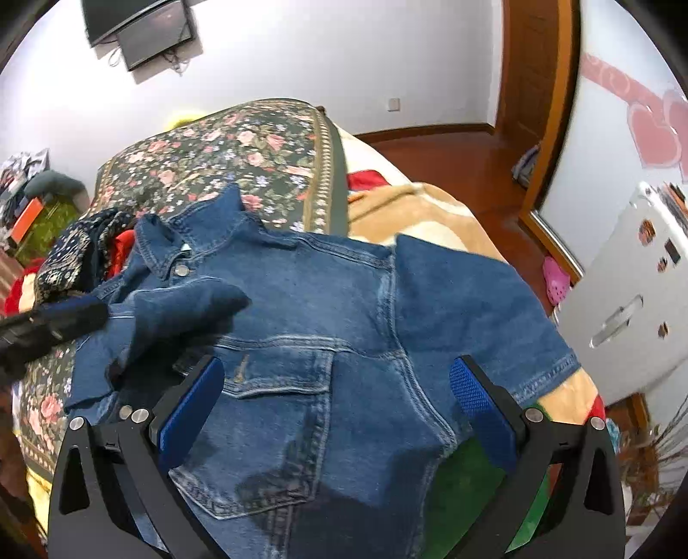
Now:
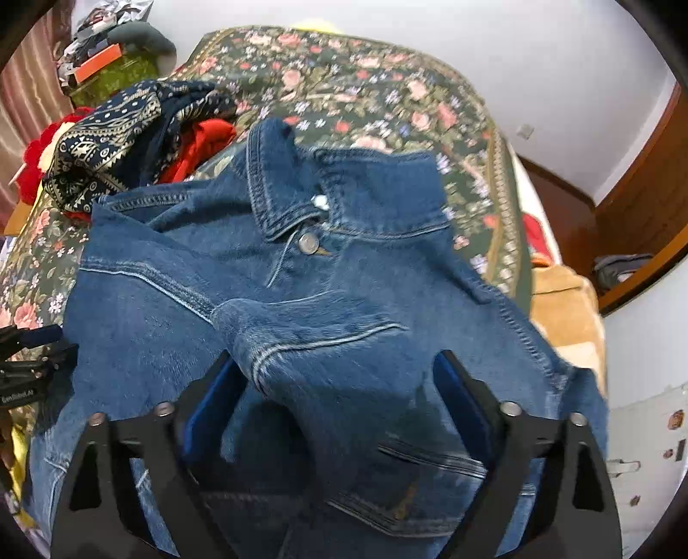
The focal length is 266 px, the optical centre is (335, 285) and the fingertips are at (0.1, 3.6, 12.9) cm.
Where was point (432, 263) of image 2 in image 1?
[252, 243]
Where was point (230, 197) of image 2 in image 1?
[139, 267]
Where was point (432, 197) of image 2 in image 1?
[235, 208]
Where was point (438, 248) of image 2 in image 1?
[246, 232]
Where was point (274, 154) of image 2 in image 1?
[151, 233]
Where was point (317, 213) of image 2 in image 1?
[180, 252]
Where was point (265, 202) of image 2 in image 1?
[152, 260]
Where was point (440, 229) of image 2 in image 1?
[241, 222]
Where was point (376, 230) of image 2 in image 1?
[212, 244]
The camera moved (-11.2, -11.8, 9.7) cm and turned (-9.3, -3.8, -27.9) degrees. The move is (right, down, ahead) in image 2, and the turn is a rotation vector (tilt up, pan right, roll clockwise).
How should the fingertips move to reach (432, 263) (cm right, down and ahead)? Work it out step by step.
In image 1: (252, 243)
Lens distortion: too large to triangulate
Estimated depth ≈ 19.6 cm
Right of the camera ≈ 7.5 cm
Down from the camera ≈ -1.7 cm
From the fingertips = (right, down, depth) - fingertips = (7.5, -1.7, 19.6) - (0.1, 3.6, 12.9) = (7.4, -5.3, 6.7) cm
If I closed now, would that point be between the fingertips? no
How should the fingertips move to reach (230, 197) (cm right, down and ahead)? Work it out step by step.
In image 1: (139, 267)
Lens distortion: too large to triangulate
Estimated depth ≈ 19.2 cm
Right of the camera ≈ -8.4 cm
Down from the camera ≈ -7.0 cm
From the fingertips = (right, down, depth) - fingertips = (-8.4, -7.0, 19.2) - (0.1, 3.6, 12.9) = (-8.5, -10.6, 6.3) cm
If I closed now, would that point be between the fingertips? no
